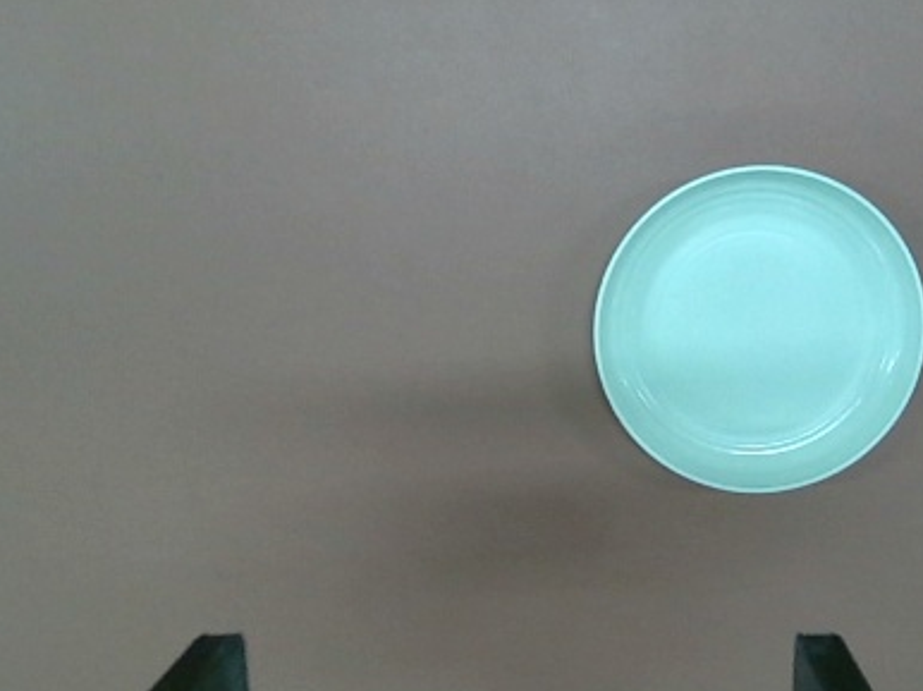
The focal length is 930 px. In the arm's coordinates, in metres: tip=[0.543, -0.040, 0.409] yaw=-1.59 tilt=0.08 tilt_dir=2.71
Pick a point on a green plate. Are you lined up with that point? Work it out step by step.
Green plate: pixel (761, 297)
Spot straight below the gripper: (587, 293)
Error right in the picture ≈ 0.106 m
Error up in the picture ≈ -0.004 m
Picture right, in the arm's axes = (cos(yaw), sin(yaw)) = (cos(-1.59), sin(-1.59)) = (-0.019, -1.000)
Picture up, in the arm's axes = (-sin(yaw), cos(yaw)) = (1.000, -0.019)
Move = error right * picture right + error up * picture up = 0.106 * (-0.019, -1.000) + (-0.004) * (1.000, -0.019) = (-0.006, -0.106) m
Target = tip + move = (0.543, -0.040) + (-0.006, -0.106) = (0.537, -0.146) m
Distance to move = sqrt((-0.006)^2 + (-0.106)^2) = 0.106 m
Lined up (within 0.02 m)? 0.106 >= 0.02, so no
